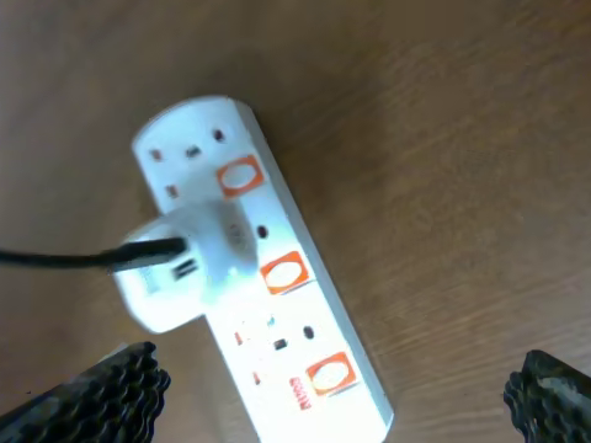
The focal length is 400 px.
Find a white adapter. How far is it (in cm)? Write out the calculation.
Pixel: (249, 277)
Edges: (154, 332), (318, 254)
Size in pixels = √((318 - 154)² + (332 - 254)²) = 182 px
True size ≈ 8.6 cm
Depth = focal length × true size / size in pixels = 400 × 8.6 / 182 = 18.9 cm
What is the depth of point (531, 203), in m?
0.183
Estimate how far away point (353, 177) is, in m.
0.211
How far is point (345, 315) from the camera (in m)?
0.209
